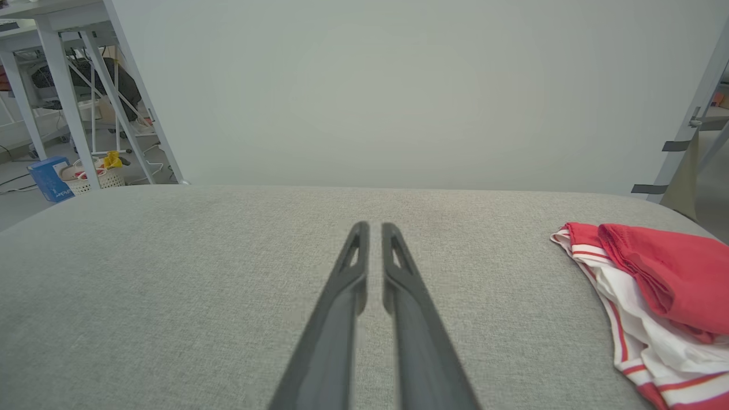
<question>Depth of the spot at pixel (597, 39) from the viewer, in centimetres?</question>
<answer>It's roughly 45.9 cm from the lens.</answer>
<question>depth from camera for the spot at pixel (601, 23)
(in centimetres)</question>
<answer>It's 44.7 cm away.</answer>
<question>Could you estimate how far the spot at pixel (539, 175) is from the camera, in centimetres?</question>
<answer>I'd say 59.7 cm.</answer>
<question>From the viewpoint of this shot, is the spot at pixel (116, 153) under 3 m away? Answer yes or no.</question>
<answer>yes</answer>
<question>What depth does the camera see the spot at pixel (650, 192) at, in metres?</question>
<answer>It's 0.564 m away.</answer>
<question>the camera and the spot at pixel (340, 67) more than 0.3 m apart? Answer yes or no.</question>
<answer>yes</answer>
